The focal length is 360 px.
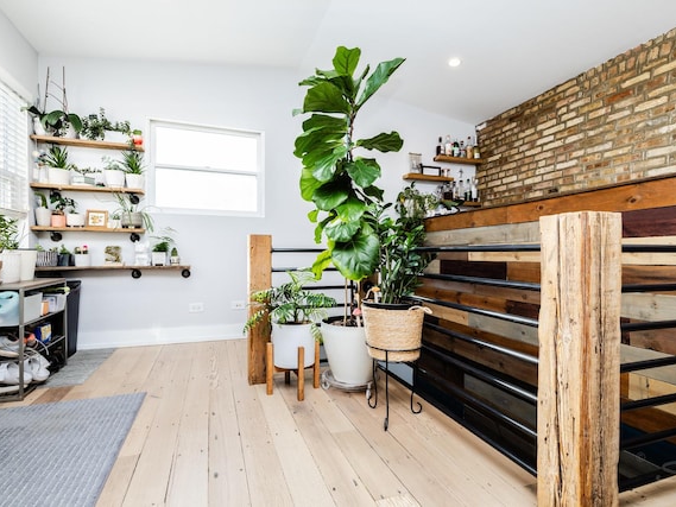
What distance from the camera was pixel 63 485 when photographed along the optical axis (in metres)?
1.28

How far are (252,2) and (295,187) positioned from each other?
1657mm

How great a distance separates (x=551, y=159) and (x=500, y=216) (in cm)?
175

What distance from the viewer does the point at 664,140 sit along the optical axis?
2.57m

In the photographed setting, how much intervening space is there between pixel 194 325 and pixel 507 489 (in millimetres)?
3084

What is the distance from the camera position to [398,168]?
14.1 ft

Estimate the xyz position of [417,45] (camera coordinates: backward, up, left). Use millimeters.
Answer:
(-3165, 1857, -714)

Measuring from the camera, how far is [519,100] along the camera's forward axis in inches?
150

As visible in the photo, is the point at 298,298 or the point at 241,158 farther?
the point at 241,158

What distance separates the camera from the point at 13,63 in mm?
2779

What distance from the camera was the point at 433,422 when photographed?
169 centimetres

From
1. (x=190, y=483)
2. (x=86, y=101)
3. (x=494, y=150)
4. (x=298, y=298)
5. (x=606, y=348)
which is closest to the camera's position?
(x=606, y=348)

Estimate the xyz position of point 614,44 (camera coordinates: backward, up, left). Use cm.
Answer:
(-279, 168, -222)

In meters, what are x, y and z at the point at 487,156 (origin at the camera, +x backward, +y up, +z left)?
(-4.38, 1.21, -1.87)

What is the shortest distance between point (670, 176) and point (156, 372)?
3.09 m

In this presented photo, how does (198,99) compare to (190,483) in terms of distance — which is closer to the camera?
(190,483)

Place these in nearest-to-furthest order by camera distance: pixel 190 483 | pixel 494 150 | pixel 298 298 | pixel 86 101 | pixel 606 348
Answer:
pixel 606 348 → pixel 190 483 → pixel 298 298 → pixel 86 101 → pixel 494 150

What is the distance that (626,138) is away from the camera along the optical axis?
9.24 feet

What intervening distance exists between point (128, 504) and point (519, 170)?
4.21 m

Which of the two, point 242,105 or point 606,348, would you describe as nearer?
point 606,348

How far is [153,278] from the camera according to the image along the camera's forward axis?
136 inches

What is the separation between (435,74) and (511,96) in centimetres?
90

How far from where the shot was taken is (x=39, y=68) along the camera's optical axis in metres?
3.20
